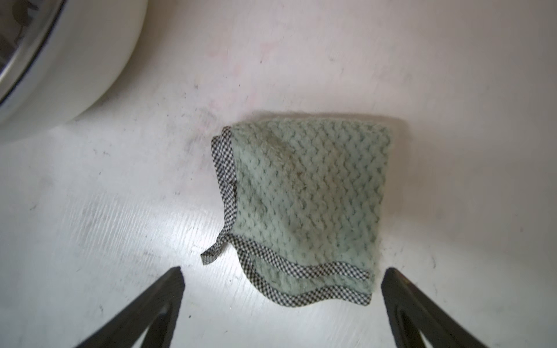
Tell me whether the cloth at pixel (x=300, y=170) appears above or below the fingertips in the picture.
above
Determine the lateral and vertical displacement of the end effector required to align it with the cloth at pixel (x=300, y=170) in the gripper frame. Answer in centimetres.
right by 1.4, then up by 2.7
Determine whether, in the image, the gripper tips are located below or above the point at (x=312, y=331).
above
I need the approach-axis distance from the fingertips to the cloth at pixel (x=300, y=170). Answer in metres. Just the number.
0.062
